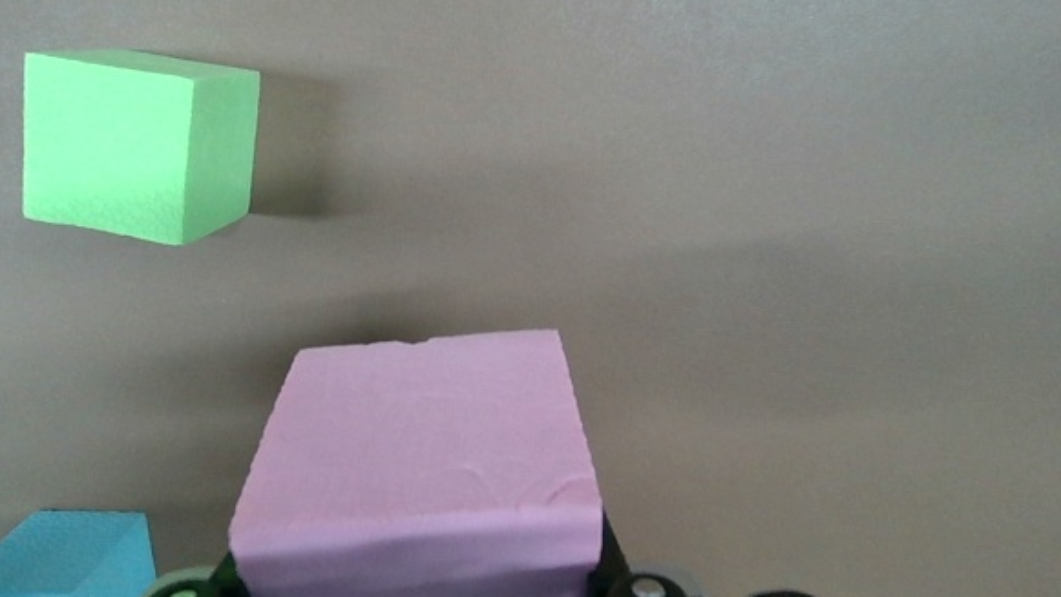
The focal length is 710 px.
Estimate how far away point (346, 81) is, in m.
0.285
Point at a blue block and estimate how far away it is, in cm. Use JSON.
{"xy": [84, 559], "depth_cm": 31.4}
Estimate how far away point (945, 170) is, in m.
0.271
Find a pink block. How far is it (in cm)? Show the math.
Location: (417, 526)
Opposite edges: (236, 513), (601, 513)
Size in the image = 601 - 236 = 365 px
Real size ≈ 5.9 cm
Distance = focal length × real size / size in the image = 710 × 5.9 / 365 = 11.5 cm
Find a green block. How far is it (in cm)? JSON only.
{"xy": [137, 139], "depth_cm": 23.8}
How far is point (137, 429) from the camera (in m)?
0.334
